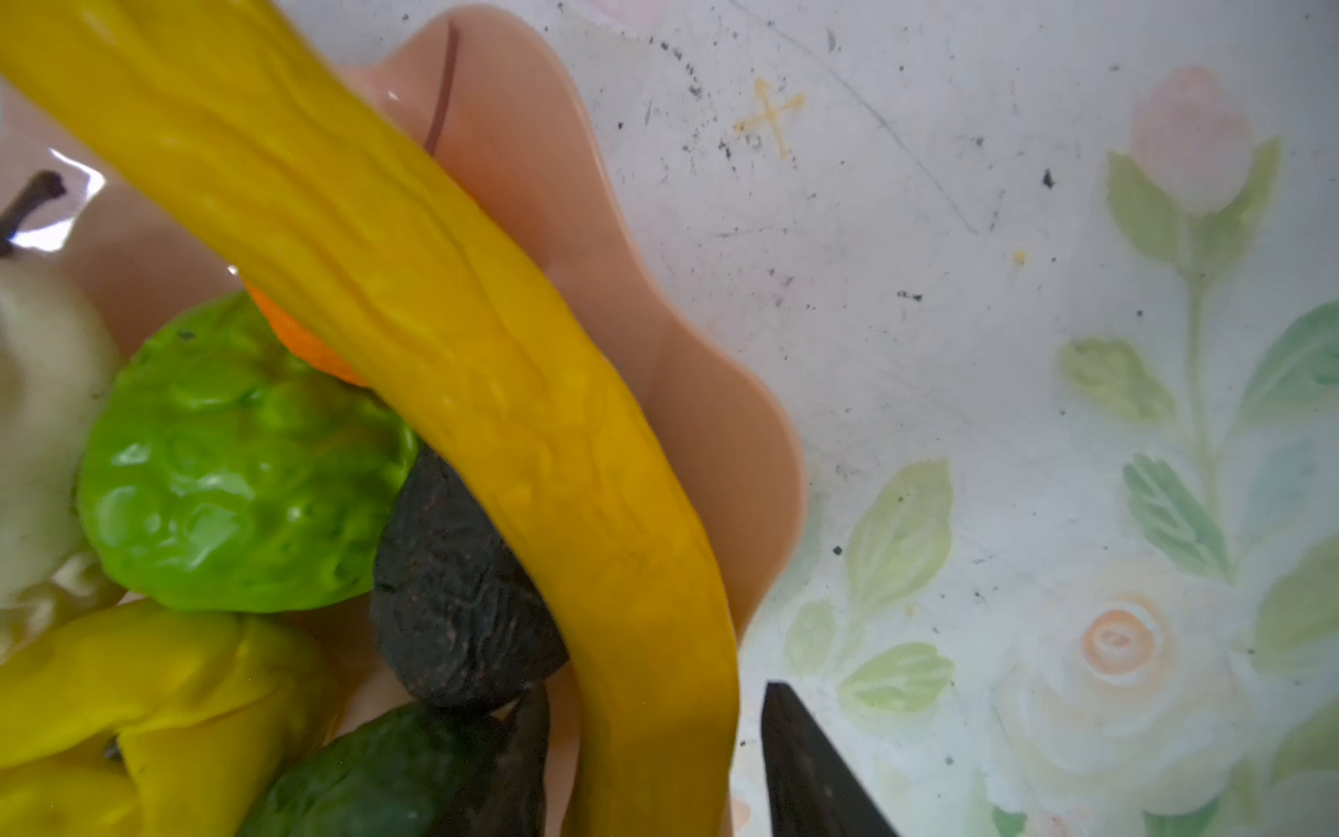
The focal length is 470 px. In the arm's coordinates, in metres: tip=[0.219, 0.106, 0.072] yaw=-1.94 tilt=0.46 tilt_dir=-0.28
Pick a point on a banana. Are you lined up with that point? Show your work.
Banana: pixel (434, 326)
Spot straight below the gripper: (659, 598)
Offset right in the image ~ -0.026 m
Offset up in the image ~ 0.065 m
Image right, in the arm's axes = (cos(yaw), sin(yaw)) = (cos(-1.94), sin(-1.94)) = (-0.361, -0.933)
Image up, in the arm's axes = (-sin(yaw), cos(yaw)) = (0.933, -0.361)
Move = offset right * image right + offset up * image up = -0.026 * (-0.361, -0.933) + 0.065 * (0.933, -0.361) = (0.070, 0.001) m
New position = tip + move = (0.219, 0.106) + (0.070, 0.001) = (0.289, 0.107) m
Length of the move = sqrt(0.070**2 + 0.001**2) = 0.070 m
Lined up (within 0.02 m)? 0.070 >= 0.02, so no
